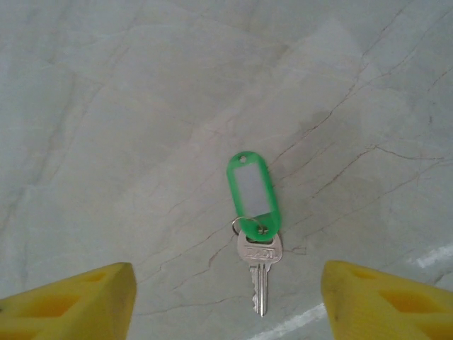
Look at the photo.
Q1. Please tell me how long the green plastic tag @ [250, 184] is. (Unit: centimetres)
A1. 4.9 centimetres

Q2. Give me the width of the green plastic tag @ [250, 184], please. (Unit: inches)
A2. 0.9 inches

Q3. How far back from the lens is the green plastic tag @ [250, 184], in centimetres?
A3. 14.9 centimetres

